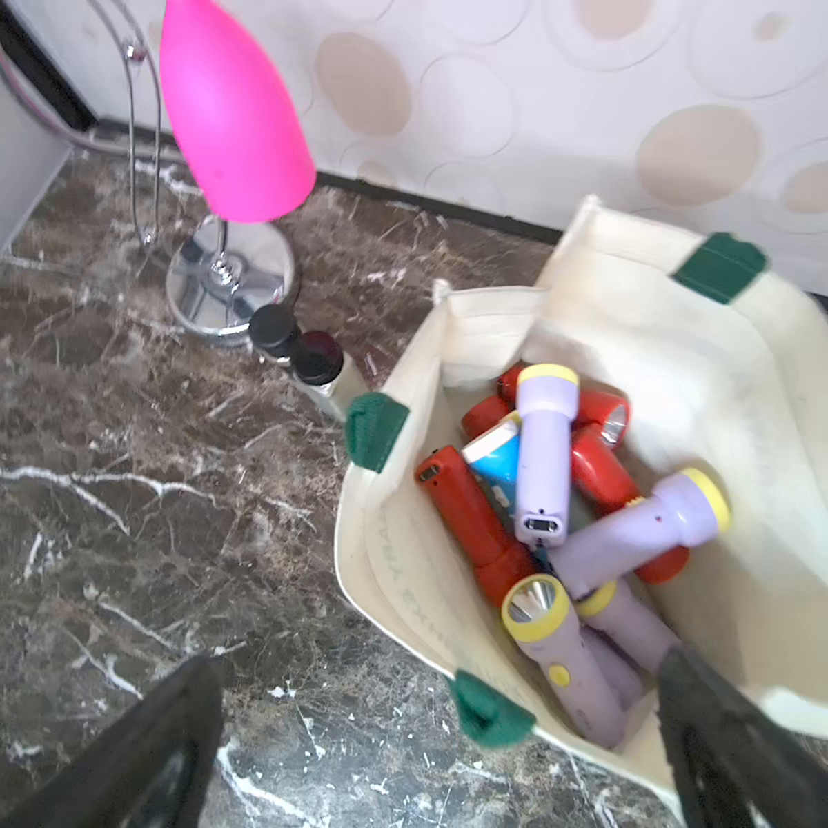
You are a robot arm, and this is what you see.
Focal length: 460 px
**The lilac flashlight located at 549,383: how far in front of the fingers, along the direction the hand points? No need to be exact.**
26 centimetres.

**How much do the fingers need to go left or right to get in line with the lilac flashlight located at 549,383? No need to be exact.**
8 centimetres to the right.

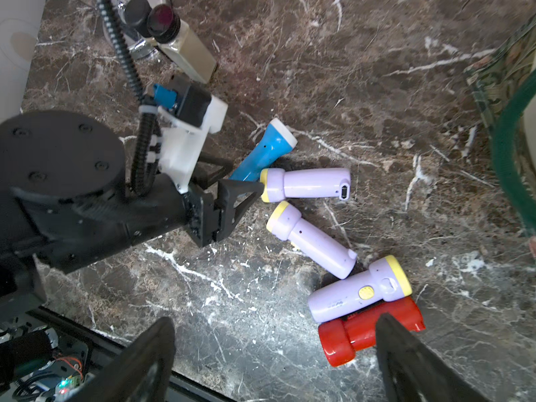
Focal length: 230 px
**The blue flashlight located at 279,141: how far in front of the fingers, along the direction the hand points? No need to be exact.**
24 centimetres.

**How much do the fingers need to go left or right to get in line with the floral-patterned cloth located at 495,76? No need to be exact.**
26 centimetres to the right.

